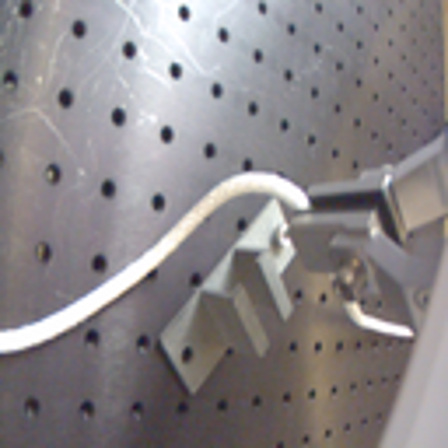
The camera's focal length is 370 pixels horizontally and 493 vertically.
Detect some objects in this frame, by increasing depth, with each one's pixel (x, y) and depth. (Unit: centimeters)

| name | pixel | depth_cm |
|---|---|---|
| white cable | [19, 337] | 12.6 |
| gray metal bracket | [218, 316] | 17.4 |

